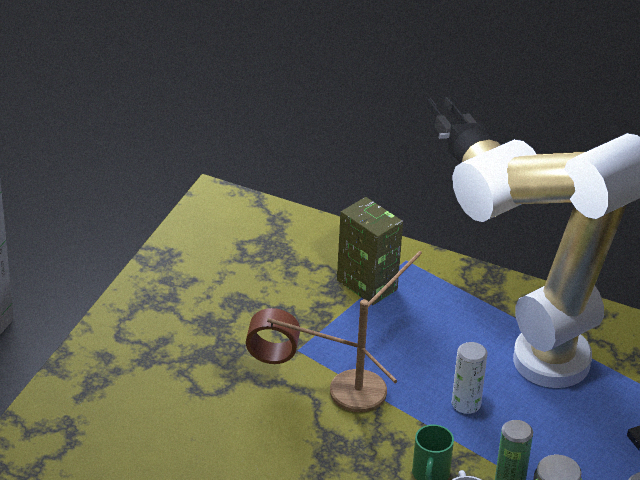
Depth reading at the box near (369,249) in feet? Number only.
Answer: 11.4
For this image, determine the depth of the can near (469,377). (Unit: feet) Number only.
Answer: 10.7
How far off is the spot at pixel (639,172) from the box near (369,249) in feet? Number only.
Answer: 2.0
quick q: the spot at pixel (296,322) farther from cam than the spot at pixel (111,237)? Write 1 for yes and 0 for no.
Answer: 0
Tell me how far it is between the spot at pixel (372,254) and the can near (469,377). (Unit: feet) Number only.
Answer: 1.1
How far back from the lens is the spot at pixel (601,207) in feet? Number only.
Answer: 10.0
